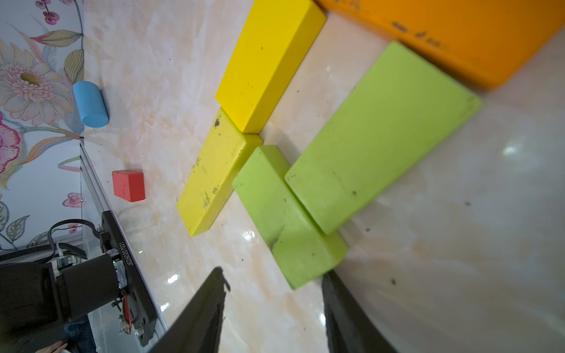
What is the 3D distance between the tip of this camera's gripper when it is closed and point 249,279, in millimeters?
45

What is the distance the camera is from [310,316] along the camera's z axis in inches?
4.15

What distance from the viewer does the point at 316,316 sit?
10.3cm

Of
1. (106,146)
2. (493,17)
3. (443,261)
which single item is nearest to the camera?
(493,17)

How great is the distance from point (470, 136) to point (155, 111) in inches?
8.97

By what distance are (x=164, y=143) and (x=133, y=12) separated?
0.137 metres

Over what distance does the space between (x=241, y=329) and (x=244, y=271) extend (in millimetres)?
44

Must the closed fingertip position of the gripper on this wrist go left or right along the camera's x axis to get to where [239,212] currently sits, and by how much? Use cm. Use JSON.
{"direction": "left", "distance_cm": 2.5}

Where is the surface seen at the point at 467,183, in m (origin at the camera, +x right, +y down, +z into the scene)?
(0.062, 0.004, 0.064)

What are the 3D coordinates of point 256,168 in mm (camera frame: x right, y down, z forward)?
(-10, -1, 99)

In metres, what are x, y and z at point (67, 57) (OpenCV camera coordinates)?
(-0.387, -0.194, 0.363)

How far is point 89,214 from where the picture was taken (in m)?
0.437

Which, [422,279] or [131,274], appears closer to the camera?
[422,279]

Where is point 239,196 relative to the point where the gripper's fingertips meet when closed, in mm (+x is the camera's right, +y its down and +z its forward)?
(-21, -38, 12)

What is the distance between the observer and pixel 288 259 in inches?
3.58

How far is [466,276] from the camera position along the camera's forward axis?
0.218ft

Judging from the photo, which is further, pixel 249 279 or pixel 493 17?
pixel 249 279

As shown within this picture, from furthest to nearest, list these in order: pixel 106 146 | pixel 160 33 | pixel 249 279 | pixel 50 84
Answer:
1. pixel 50 84
2. pixel 106 146
3. pixel 160 33
4. pixel 249 279

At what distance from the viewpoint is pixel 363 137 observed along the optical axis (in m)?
0.068

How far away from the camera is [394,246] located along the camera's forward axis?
7.8 centimetres

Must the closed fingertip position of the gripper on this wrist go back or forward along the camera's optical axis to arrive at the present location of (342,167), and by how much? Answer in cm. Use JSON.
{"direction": "back", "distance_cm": 2.2}

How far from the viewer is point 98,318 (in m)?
0.493

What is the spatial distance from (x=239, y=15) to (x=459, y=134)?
0.122m

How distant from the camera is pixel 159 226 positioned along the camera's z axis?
213 millimetres

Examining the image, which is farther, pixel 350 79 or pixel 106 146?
pixel 106 146

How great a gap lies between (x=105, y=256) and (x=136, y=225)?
7.5 centimetres

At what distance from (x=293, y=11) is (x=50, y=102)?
1.770 feet
